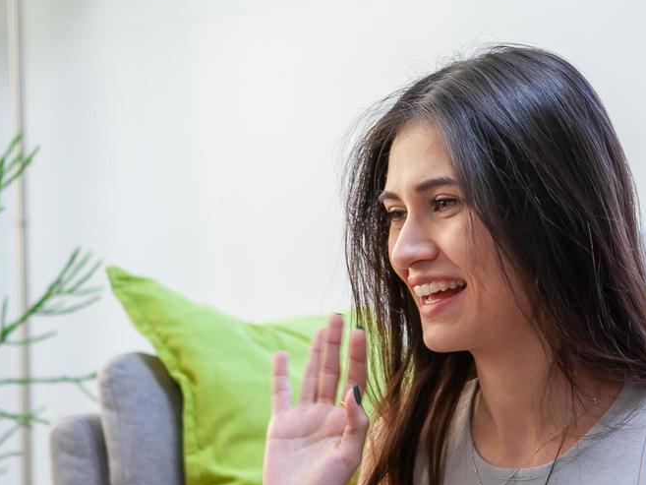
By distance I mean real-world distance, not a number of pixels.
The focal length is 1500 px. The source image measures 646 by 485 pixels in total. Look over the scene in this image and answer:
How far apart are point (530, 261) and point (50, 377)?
7.66 feet

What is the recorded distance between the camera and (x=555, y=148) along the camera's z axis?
1429 mm

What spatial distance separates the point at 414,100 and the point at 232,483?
92cm

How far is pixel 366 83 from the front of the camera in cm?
316

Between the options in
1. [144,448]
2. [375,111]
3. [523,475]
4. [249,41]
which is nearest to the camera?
[523,475]

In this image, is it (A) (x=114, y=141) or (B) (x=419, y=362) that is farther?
(A) (x=114, y=141)

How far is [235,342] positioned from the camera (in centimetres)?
240

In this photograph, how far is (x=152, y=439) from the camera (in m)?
2.27

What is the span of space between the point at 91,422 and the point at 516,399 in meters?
1.02

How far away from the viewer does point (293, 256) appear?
322 centimetres

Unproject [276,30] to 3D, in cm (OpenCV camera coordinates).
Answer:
(-10, -46, 328)

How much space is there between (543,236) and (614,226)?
7 cm

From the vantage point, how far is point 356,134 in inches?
124

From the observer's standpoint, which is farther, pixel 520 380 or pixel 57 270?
pixel 57 270

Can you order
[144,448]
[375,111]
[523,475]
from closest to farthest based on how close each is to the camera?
1. [523,475]
2. [375,111]
3. [144,448]

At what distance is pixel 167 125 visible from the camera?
3398mm

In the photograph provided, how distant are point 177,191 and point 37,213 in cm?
41

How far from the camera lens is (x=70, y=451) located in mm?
2266

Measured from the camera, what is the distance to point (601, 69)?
291cm

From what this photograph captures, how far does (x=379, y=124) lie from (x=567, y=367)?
33cm

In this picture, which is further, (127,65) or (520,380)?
(127,65)

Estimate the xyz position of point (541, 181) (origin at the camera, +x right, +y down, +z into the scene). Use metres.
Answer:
(0.20, -0.06, 1.41)

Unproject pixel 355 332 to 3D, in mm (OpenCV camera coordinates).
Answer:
(30, 82, 1378)
